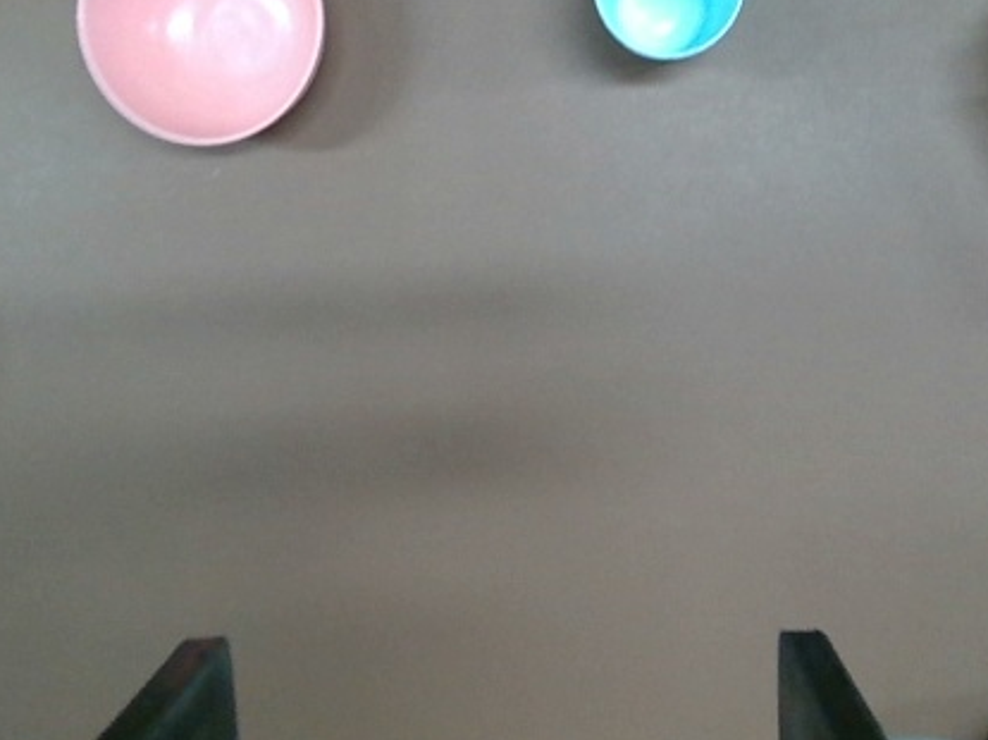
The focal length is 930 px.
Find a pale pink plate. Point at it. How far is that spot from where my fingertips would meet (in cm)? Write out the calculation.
Where the fingertips would meet: pixel (510, 645), depth ≈ 16.4 cm
Pale pink plate: pixel (201, 25), depth ≈ 53.8 cm
Forward = object depth - fingertip depth = 53.8 - 16.4 = 37.4 cm
Right of the fingertips ≈ -20.6 cm
Down from the fingertips ≈ -22.6 cm
Total distance = √(forward² + right² + down²) = √(37.4² + (-20.6)² + (-22.6)²) = 48.3 cm
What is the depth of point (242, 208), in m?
0.564
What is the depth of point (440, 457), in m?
0.574
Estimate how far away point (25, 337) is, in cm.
57.8
